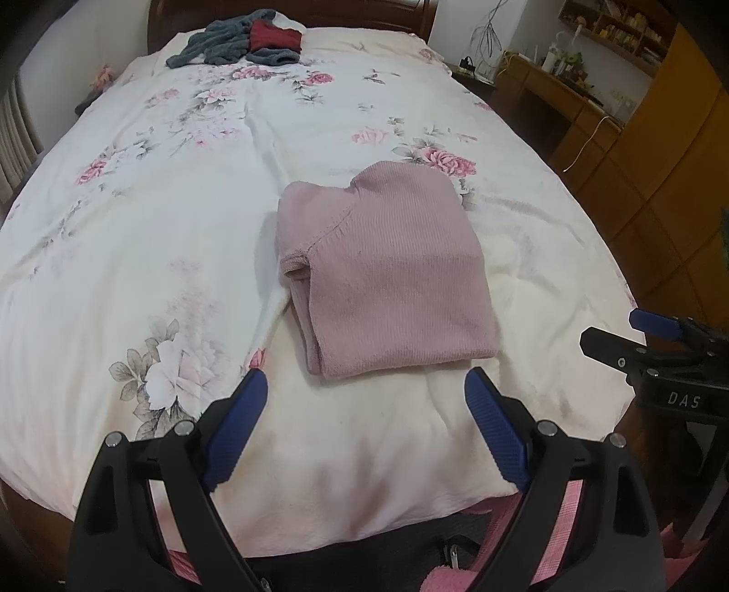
Report the depth value at the pink sweater at column 387, row 273. Measure in inches. Tell me briefly. The camera is 11.5 inches from the pink sweater at column 387, row 273.
Depth of the point at column 267, row 181 minus depth of the point at column 191, row 282 (inches)? Tell me briefly. The point at column 267, row 181 is 4.8 inches farther back.
What's the range from the camera to the bed at column 136, row 227 (inches)? Tell me briefly. Approximately 12.9 inches.
Looking at this photo, what's the depth of the point at column 374, row 69 (inches)? Tell me briefly. 31.0 inches from the camera.
depth from camera for the point at column 222, row 372
Measure in inches. Tell me briefly. Somewhere near 10.3 inches.
how far is it the bed at column 136, row 227 to the pink sweater at column 387, row 273
Measure in inches. Tell me briefly. roughly 15.9 inches
I need the actual distance from the point at column 191, row 282 to the point at column 371, row 385, not the on-screen one. Measure in inches. Tell me briefly. It comes to 9.9 inches.
